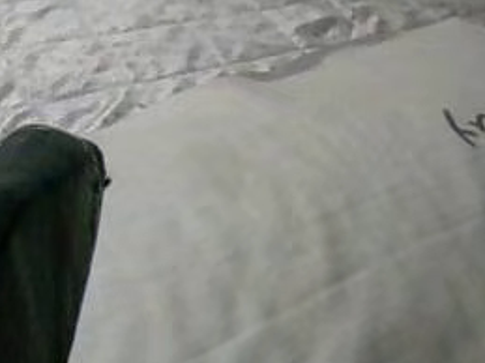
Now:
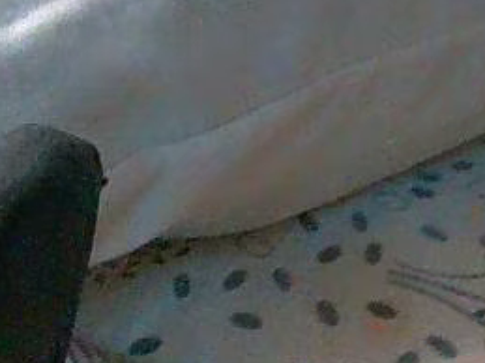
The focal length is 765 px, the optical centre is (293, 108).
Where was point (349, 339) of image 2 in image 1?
out of view
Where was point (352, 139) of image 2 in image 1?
out of view
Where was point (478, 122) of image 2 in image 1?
out of view
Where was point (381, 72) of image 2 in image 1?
out of view
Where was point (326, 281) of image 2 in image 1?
out of view
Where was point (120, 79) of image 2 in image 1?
out of view
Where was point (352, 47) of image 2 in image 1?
out of view
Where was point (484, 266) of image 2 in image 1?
out of view
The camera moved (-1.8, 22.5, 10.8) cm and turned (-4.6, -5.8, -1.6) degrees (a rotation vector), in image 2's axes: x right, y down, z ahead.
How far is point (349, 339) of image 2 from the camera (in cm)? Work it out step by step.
In image 1: out of view, so can't triangulate
Depth by eye ≈ 19.8 cm
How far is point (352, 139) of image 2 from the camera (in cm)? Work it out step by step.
In image 1: out of view, so can't triangulate
Depth by eye ≈ 19.6 cm
